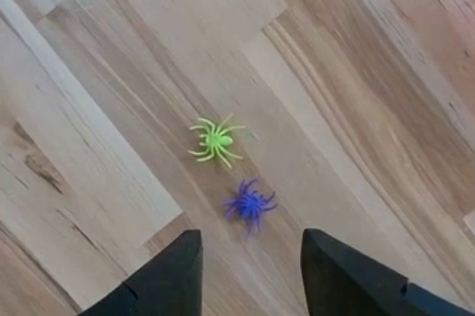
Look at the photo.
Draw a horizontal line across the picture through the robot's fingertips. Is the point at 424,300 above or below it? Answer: below
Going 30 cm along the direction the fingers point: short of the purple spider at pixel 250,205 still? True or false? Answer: false
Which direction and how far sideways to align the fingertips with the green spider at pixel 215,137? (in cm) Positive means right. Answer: -1.3
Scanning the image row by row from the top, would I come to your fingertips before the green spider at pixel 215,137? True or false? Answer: false
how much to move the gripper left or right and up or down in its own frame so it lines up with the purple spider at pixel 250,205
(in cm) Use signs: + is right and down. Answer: (0.9, 5.2)
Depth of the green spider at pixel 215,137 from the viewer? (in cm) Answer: 25.6
